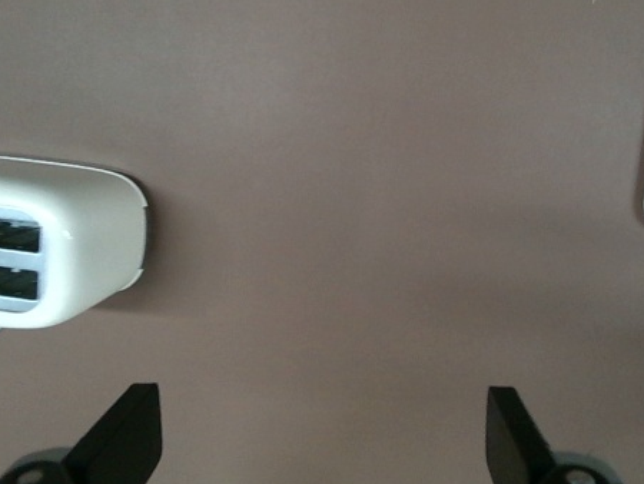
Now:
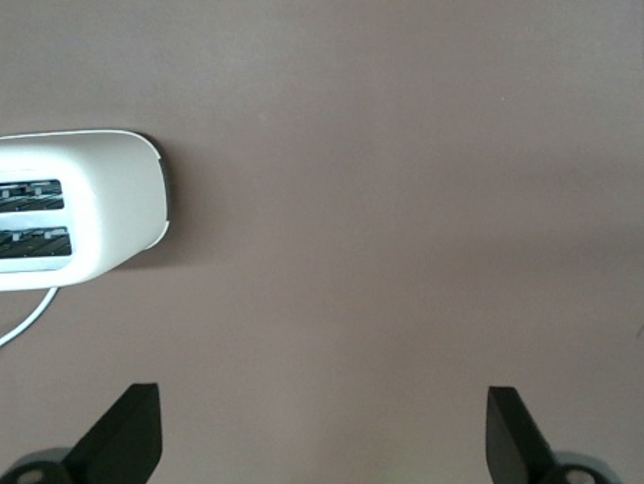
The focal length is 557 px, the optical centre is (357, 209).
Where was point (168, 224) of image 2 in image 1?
[141, 271]
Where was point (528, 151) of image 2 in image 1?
[507, 263]
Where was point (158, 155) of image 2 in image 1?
[144, 202]
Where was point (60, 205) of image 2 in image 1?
[35, 244]
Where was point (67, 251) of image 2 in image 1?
[34, 294]
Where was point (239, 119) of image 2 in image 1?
[232, 181]
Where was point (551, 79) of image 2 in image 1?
[540, 199]
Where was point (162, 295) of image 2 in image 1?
[120, 339]
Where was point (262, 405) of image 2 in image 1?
[200, 467]
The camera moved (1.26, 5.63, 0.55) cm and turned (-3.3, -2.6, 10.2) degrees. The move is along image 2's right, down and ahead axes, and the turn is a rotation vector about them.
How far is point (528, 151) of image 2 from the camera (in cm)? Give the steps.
Same point in image 1: (507, 263)
Lens distortion: small
Without the rotation = (507, 263) rotated by (3.3, 2.6, -10.2) degrees = (538, 202)
Disparity in y = 202 − 151 = 51 px
Pixels from centre = 202 − 209 = -7 px
Depth = (focal length × move down − pixels from centre × move ahead) ÷ disparity = (557 × 5.63 − (-7) × 0.55) ÷ 51 = (3135.91 − (-3.85)) ÷ 51 = 3139.76 ÷ 51 = 61.6 cm
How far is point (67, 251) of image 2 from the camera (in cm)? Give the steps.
Same point in image 1: (34, 294)
Lens distortion: small
Without the rotation = (34, 294) rotated by (3.3, 2.6, -10.2) degrees = (86, 312)
Disparity in y = 312 − 251 = 61 px
Pixels from centre = 312 − 209 = 103 px
Depth = (focal length × move down − pixels from centre × move ahead) ÷ disparity = (557 × 5.63 − 103 × 0.55) ÷ 61 = (3135.91 − 56.65) ÷ 61 = 3079.26 ÷ 61 = 50.5 cm
